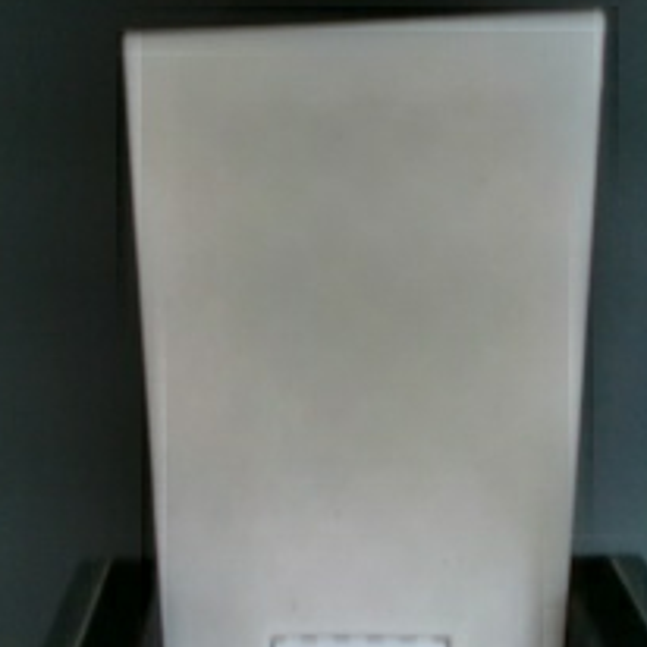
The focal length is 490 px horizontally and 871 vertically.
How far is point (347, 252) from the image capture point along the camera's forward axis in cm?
6.6

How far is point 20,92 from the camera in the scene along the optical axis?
11.4cm

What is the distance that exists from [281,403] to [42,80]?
0.083 meters

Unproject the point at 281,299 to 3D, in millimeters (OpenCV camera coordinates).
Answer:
(-6, -2, 67)

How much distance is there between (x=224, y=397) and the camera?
0.226ft

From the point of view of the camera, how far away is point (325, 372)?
0.223 feet

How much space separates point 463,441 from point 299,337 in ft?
0.079

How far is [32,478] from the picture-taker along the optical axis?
12.7 cm

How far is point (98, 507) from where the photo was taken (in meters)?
0.128

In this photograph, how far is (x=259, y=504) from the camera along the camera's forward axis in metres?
0.071

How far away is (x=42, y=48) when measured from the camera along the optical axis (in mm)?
113

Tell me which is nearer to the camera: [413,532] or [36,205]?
[413,532]

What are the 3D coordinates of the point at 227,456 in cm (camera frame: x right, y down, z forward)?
(-1.4, 1.1, 7.0)

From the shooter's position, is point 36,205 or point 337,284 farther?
point 36,205

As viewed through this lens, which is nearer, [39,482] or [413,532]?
[413,532]

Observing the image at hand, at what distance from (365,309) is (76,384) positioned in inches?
3.47

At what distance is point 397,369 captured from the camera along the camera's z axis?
0.068 meters

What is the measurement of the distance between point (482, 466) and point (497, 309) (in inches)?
0.51

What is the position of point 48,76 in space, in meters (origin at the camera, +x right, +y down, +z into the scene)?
(-0.063, -0.032, 0.114)

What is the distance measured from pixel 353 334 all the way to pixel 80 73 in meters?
0.082

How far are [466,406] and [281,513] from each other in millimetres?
27
